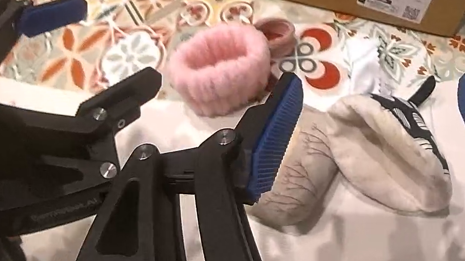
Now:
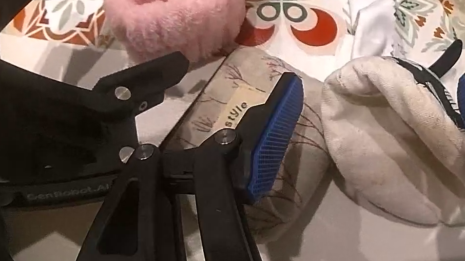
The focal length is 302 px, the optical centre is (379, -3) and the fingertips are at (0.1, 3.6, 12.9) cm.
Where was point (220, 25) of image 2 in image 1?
[254, 79]
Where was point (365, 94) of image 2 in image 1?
[352, 118]
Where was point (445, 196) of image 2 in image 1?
[420, 190]
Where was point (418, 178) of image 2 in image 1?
[399, 176]
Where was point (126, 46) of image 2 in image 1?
[186, 98]
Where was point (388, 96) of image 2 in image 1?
[365, 119]
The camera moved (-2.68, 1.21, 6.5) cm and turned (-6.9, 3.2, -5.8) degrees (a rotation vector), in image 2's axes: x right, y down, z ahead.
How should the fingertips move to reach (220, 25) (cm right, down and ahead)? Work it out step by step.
Match in image 1: (254, 79)
Lens distortion: large, but it mostly cancels out here
With the camera's turn undone = (254, 79) rotated by (6.9, -3.2, 5.8) degrees = (231, 29)
Disparity in x = 231 - 220 = 11 px
Pixels from centre = 231 - 379 = -148 px
Depth = (focal length * move right - pixels from centre * move ahead) / disparity = (302 * (-2.68) - (-148) * 6.5) / 11 = (-809.36 - (-962)) / 11 = 152.64 / 11 = 13.9 cm
Right of the camera: about -8.1 cm
Down from the camera: about 1.5 cm
Offset = (right, down, depth) - fingertips = (-8.1, 1.5, 13.9) - (0.1, 3.6, 12.9) = (-8.2, -2.1, 1.0) cm
Is that point where the fingertips would close? no
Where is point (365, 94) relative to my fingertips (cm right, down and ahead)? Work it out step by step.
Match in image 1: (352, 118)
Lens distortion: small
With the camera's turn undone = (352, 118) rotated by (6.9, -3.2, 5.8) degrees = (326, 74)
Disparity in x = 326 - 365 = -39 px
Pixels from centre = 326 - 379 = -53 px
Depth = (focal length * move right - pixels from centre * move ahead) / disparity = (302 * (-2.68) - (-53) * 6.5) / (-39) = (-809.36 - (-344.5)) / (-39) = -464.86 / (-39) = 11.9 cm
Right of the camera: about -0.6 cm
Down from the camera: about 4.0 cm
Offset = (right, down, depth) - fingertips = (-0.6, 4.0, 11.9) - (0.1, 3.6, 12.9) = (-0.7, 0.4, -1.0) cm
Is that point where the fingertips would close? yes
